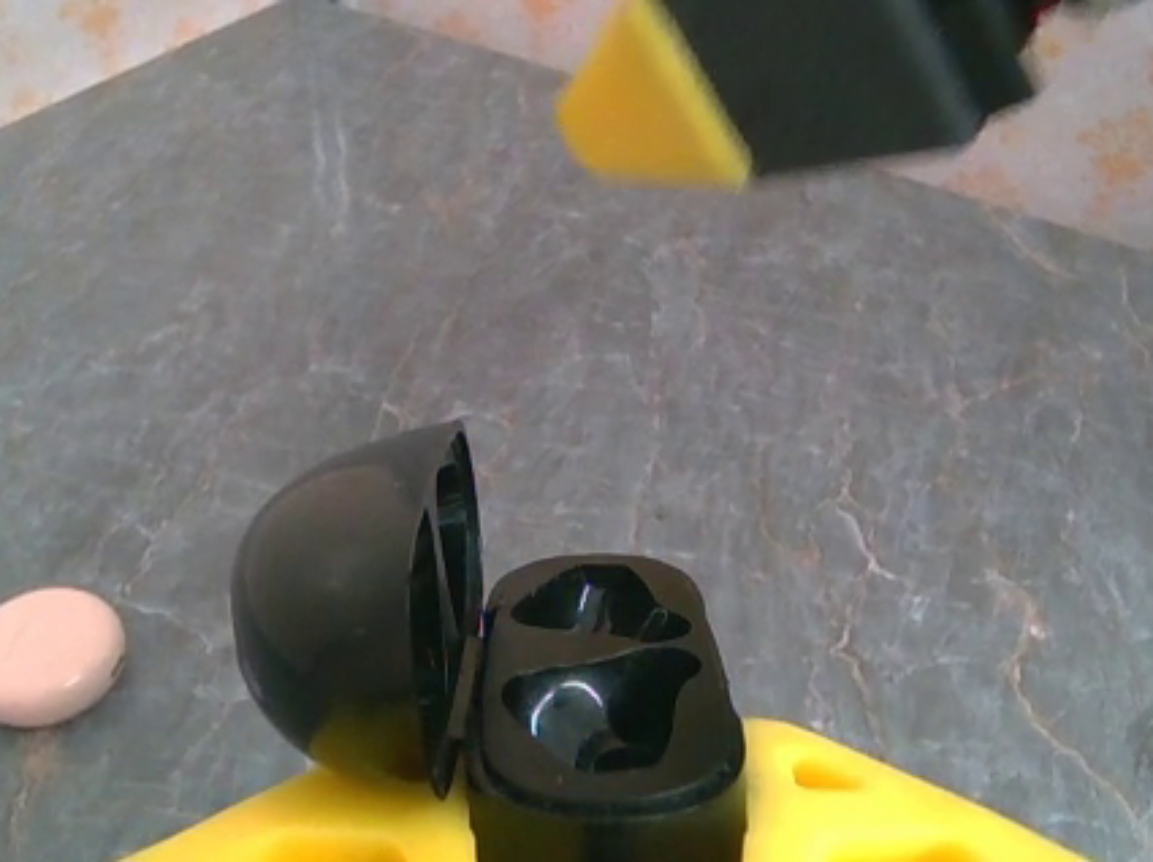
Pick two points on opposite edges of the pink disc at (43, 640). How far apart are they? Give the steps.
Actual span ≈ 4.7 cm
Endpoints: (43, 589), (43, 725)
Span in pixels = 725 - 589 = 136 px
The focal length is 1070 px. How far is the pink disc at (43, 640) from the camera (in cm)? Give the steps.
Depth = focal length * actual span / span in pixels = 1070 * 4.7 / 136 = 37.0 cm
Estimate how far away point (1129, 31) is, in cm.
63.3
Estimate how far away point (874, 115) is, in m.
0.162
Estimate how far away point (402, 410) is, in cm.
47.9
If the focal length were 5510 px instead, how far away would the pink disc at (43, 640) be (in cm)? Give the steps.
Depth = focal length * actual span / span in pixels = 5510 * 4.7 / 136 = 190.4 cm
